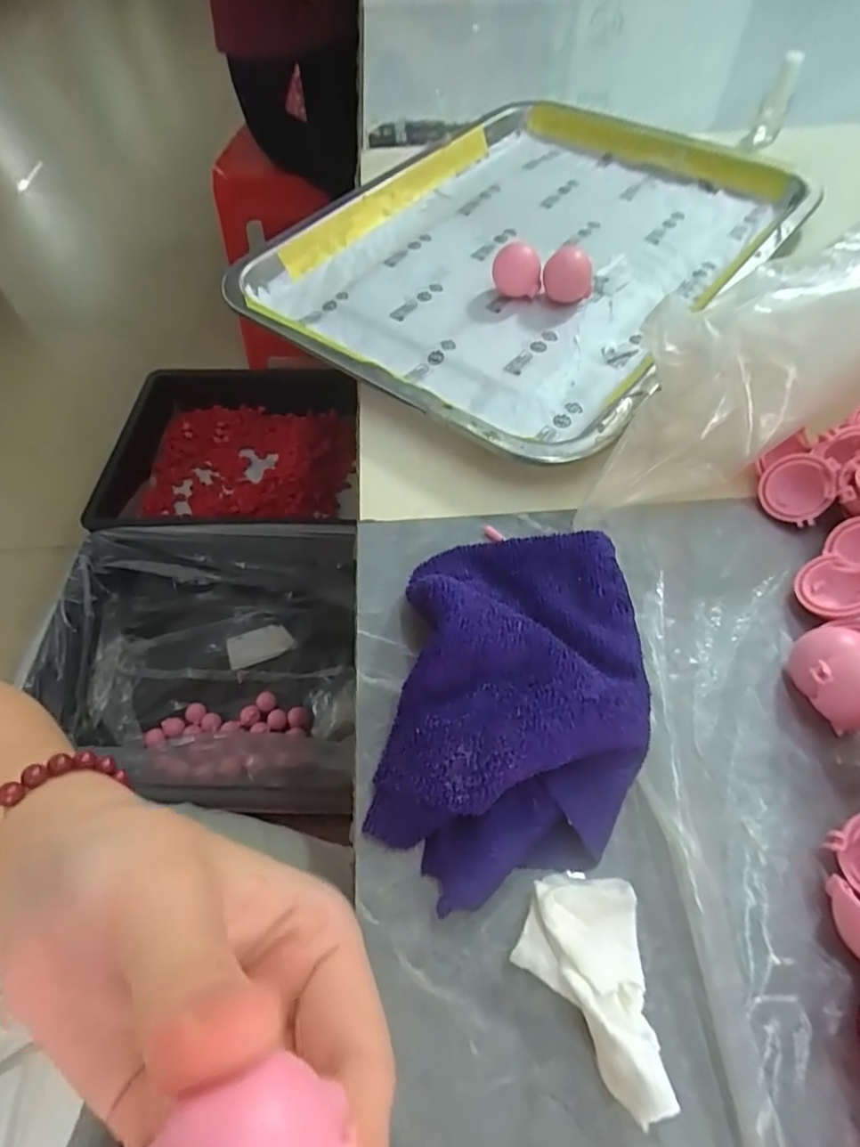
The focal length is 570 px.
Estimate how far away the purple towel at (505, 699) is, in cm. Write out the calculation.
Edge pixels: (542, 535), (471, 911)
Physical size: about 13.6 cm
Apparent size = sqrt((542 - 471)^2 + (911 - 535)^2) = 383 px
Depth = focal length * physical size / apparent size = 570 * 13.6 / 383 = 20.2 cm
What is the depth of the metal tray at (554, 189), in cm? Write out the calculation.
Edge pixels: (223, 294), (817, 193)
Physical size: about 40.1 cm
Apparent size = sqrt((817 - 223)^2 + (294 - 193)^2) = 603 px
Depth = focal length * physical size / apparent size = 570 * 40.1 / 603 = 37.9 cm
